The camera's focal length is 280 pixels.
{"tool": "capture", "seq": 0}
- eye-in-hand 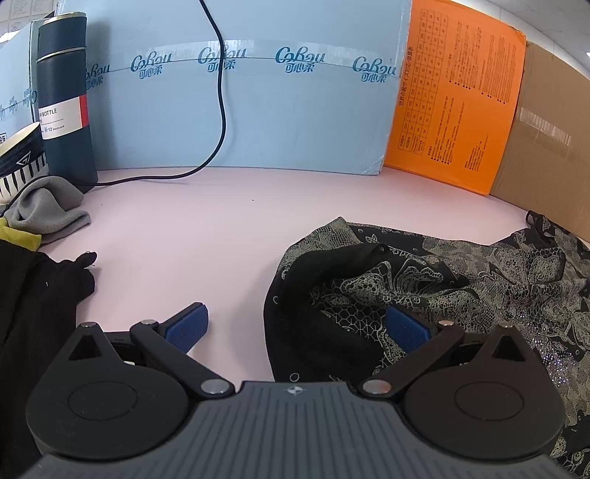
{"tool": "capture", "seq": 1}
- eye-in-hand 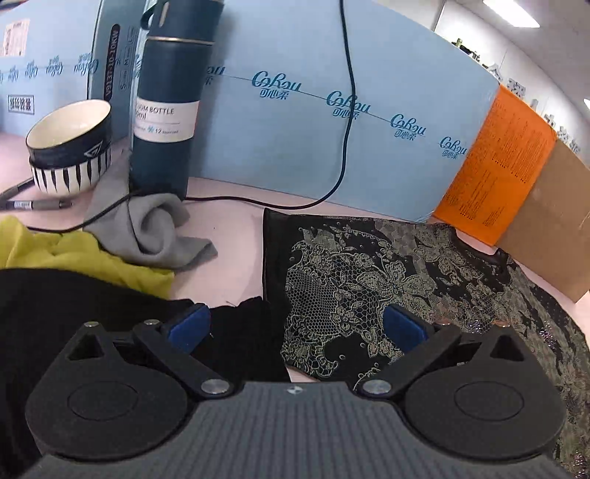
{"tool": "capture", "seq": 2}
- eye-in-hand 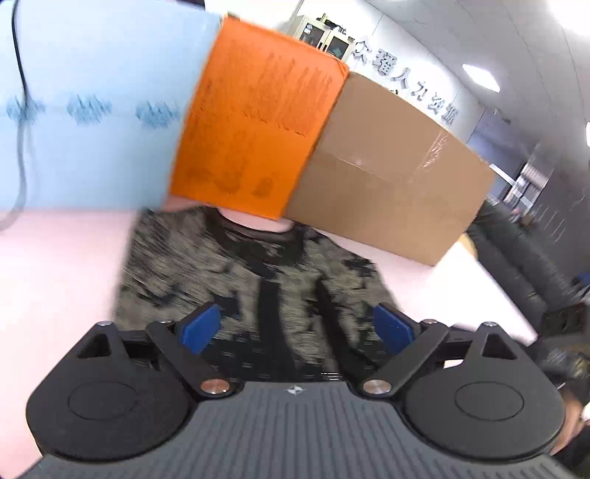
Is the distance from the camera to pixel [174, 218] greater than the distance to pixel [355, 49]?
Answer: No.
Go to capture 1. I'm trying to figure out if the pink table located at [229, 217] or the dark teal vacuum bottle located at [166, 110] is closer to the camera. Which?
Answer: The dark teal vacuum bottle.
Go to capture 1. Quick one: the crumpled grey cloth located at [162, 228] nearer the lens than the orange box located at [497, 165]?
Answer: Yes.
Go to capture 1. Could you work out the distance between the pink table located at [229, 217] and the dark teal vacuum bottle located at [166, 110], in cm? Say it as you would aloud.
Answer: Fifteen centimetres.
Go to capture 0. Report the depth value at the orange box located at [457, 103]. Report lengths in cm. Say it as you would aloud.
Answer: Twenty-three centimetres.
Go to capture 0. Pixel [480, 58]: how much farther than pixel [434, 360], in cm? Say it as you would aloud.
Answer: Twelve centimetres.
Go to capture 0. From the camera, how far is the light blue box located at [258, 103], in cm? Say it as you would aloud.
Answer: Twenty-four centimetres.
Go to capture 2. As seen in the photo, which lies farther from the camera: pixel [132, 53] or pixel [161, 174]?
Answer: Pixel [161, 174].
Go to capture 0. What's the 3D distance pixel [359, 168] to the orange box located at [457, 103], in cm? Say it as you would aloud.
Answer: Fourteen centimetres.
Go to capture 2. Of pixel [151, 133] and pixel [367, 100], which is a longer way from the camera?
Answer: Pixel [367, 100].
